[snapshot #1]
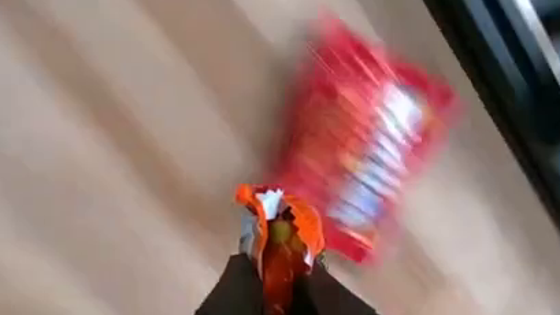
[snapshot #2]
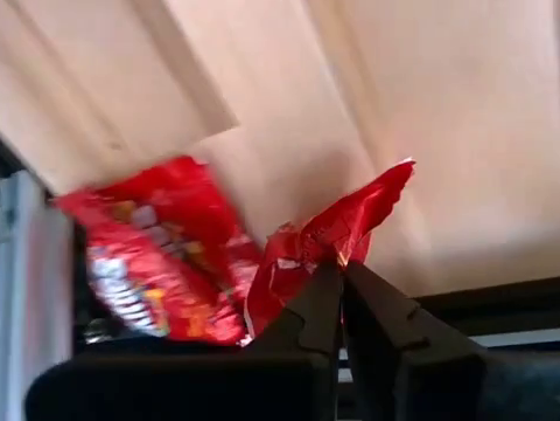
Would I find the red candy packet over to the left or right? left
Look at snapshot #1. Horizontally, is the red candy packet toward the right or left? right
